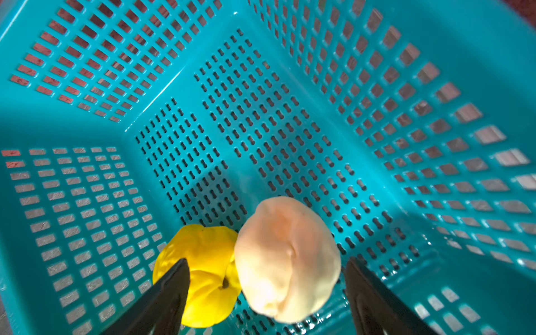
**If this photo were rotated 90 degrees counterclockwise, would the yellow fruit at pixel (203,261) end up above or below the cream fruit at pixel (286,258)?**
Below

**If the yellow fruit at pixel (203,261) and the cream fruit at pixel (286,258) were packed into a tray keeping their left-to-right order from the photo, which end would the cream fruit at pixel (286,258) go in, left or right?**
Right

